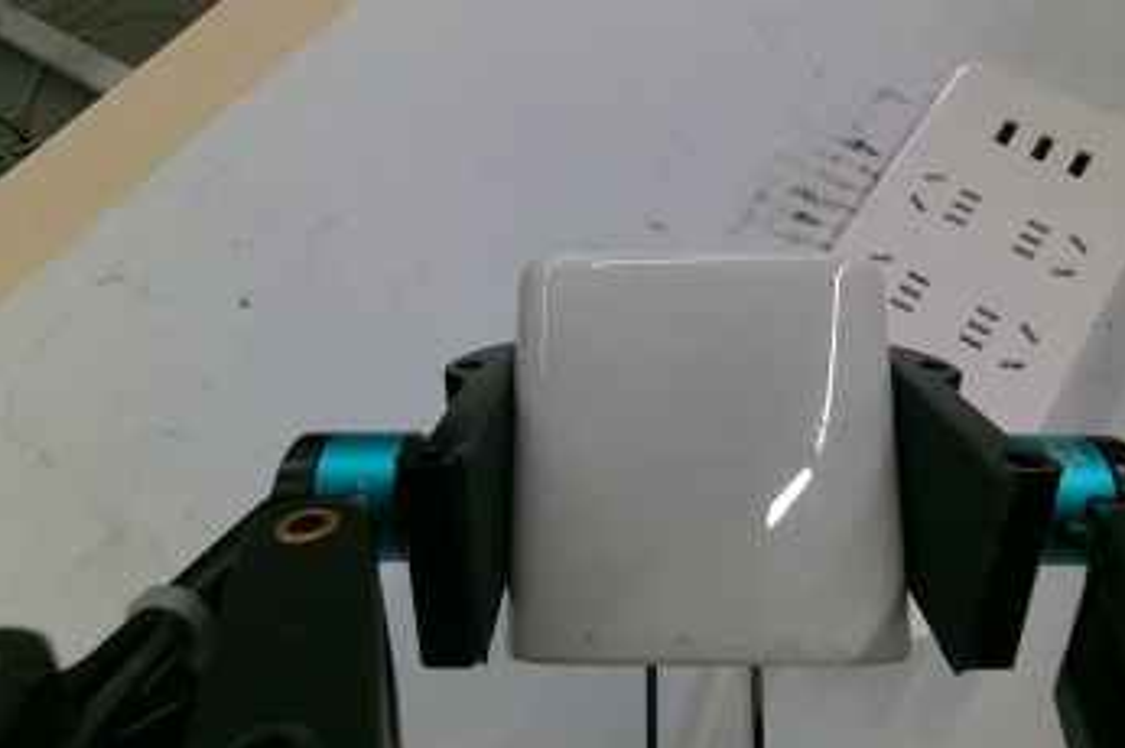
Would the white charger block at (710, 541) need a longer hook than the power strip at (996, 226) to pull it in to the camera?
No.
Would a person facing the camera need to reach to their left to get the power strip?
Yes.
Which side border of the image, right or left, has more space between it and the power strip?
Left.
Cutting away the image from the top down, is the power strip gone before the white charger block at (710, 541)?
Yes.
